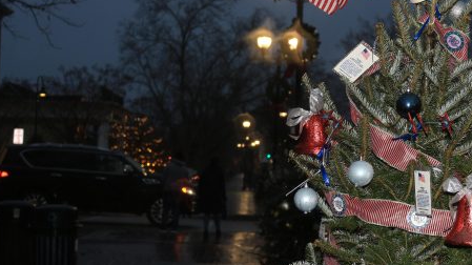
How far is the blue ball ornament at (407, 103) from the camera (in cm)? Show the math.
Endpoints: (406, 91), (406, 118)
True size ≈ 11.0 cm
Size in the image = 118 - 91 = 27 px
Focal length ≈ 1060 px
Depth = focal length * true size / size in the image = 1060 * 11.0 / 27 = 431.9 cm
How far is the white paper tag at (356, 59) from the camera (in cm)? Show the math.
Endpoints: (342, 78), (375, 48)
True size ≈ 19.6 cm
Size in the image = sqrt((375 - 342)^2 + (78 - 48)^2) = 45 px
Depth = focal length * true size / size in the image = 1060 * 19.6 / 45 = 461.7 cm
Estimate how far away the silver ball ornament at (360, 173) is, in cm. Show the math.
Endpoints: (360, 159), (360, 187)
True size ≈ 11.4 cm
Size in the image = 187 - 159 = 28 px
Depth = focal length * true size / size in the image = 1060 * 11.4 / 28 = 431.6 cm
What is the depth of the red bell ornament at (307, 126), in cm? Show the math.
Endpoints: (310, 90), (323, 149)
True size ≈ 27.4 cm
Size in the image = sqrt((323 - 310)^2 + (149 - 90)^2) = 60 px
Depth = focal length * true size / size in the image = 1060 * 27.4 / 60 = 484.1 cm
